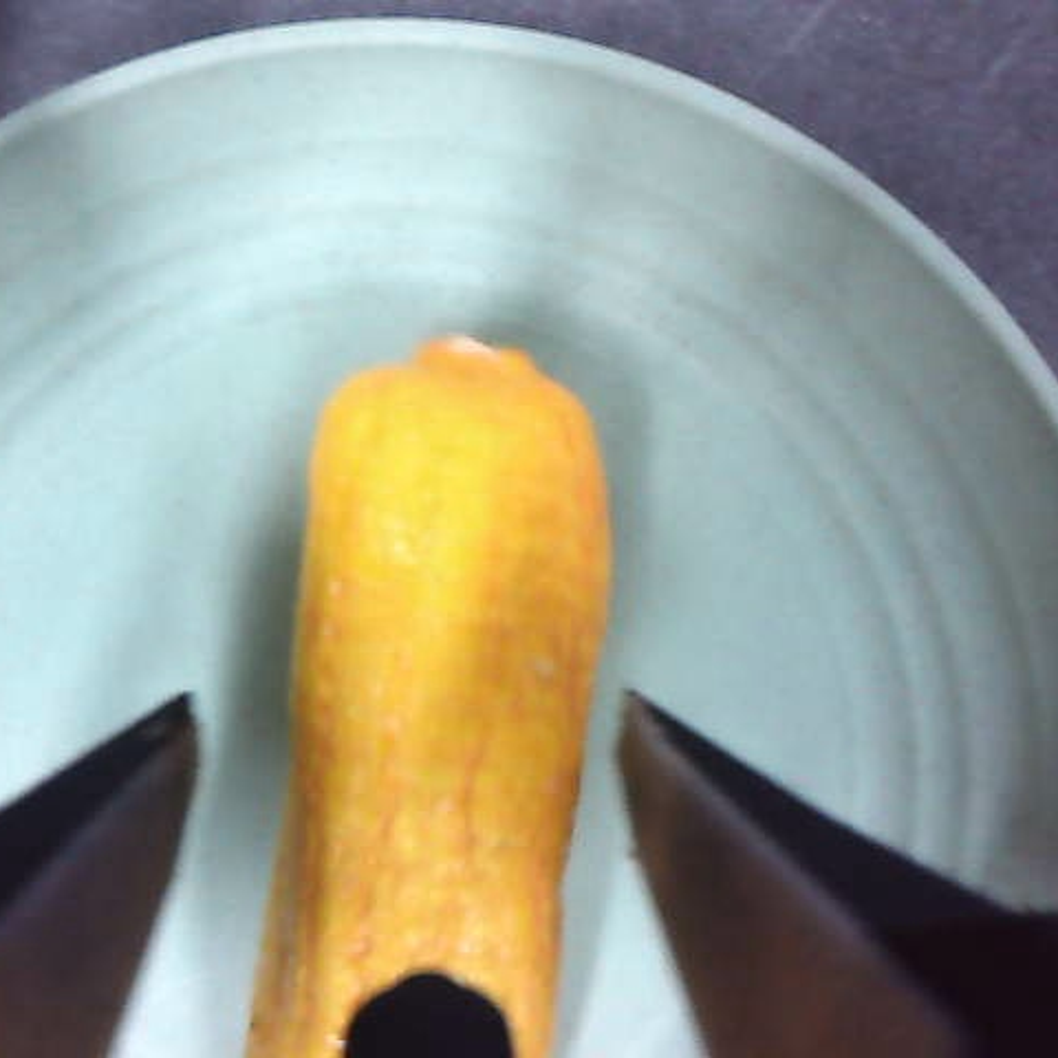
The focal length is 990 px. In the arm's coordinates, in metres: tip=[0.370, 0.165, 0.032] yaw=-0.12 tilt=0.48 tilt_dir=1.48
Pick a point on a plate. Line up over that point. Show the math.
Plate: pixel (5, 450)
Spot straight below the gripper: (411, 717)
Offset right in the picture ~ -0.061 m
Offset up in the picture ~ 0.037 m
Picture right, in the arm's axes = (cos(yaw), sin(yaw)) = (cos(-0.12), sin(-0.12)) = (0.993, -0.120)
Picture up, in the arm's axes = (-sin(yaw), cos(yaw)) = (0.120, 0.993)
Move = offset right * picture right + offset up * picture up = -0.061 * (0.993, -0.120) + 0.037 * (0.120, 0.993) = (-0.056, 0.044) m
New position = tip + move = (0.370, 0.165) + (-0.056, 0.044) = (0.314, 0.209) m
Length of the move = sqrt((-0.056)**2 + 0.044**2) = 0.071 m
Already lined up (within 0.02 m)? 0.071 >= 0.02, so no
